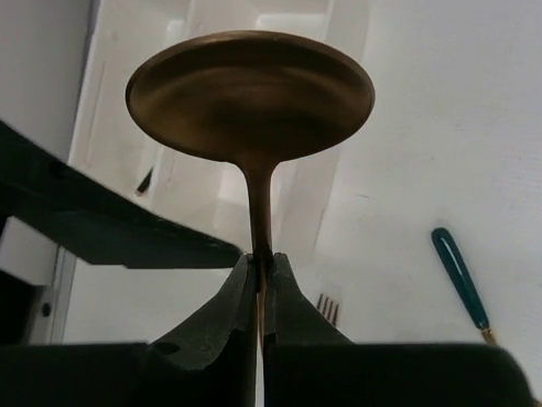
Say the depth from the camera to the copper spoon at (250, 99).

10.6 centimetres

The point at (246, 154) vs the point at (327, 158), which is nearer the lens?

The point at (246, 154)

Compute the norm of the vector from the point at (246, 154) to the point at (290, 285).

3.6 centimetres

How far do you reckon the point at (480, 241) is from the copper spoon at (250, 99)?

29.4 centimetres

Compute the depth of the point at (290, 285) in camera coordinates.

11.1 centimetres

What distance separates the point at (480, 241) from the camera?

33.9 centimetres

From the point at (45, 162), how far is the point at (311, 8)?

33.7 centimetres

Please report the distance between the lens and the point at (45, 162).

15.5 centimetres

